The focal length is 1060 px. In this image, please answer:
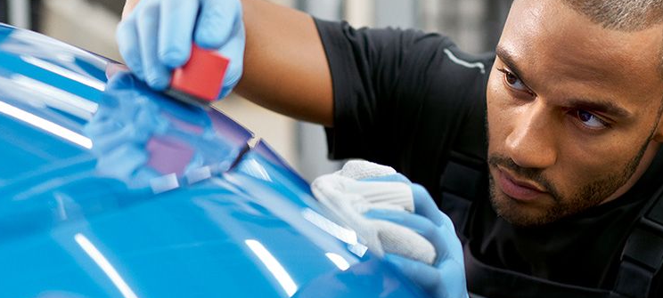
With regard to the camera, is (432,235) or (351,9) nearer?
(432,235)

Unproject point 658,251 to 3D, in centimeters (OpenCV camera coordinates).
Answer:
(35, 11, 112)

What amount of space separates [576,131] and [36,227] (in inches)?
25.7

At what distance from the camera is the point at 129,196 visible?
60cm

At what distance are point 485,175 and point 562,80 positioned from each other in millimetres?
313

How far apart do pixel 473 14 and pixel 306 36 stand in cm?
378

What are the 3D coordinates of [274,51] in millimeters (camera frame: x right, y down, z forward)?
(-69, -118, 1295)

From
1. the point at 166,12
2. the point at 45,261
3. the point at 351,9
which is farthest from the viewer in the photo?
the point at 351,9

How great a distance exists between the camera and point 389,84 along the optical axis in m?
1.41

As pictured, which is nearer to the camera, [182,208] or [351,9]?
[182,208]

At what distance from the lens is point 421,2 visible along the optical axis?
413 cm

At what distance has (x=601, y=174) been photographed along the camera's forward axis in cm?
110

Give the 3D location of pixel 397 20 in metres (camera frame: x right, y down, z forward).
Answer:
(0.26, -0.49, 4.06)

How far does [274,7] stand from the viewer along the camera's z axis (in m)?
1.36

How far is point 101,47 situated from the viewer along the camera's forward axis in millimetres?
5262

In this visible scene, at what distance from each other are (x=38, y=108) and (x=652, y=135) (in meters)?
0.71

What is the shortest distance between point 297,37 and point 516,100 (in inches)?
14.1

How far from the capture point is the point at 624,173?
3.72 feet

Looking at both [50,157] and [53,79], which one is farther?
[53,79]

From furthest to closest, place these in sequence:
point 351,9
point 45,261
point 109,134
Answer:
point 351,9, point 109,134, point 45,261

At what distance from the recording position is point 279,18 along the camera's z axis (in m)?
1.33

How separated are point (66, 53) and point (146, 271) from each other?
340mm

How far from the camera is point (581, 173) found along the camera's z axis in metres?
1.09
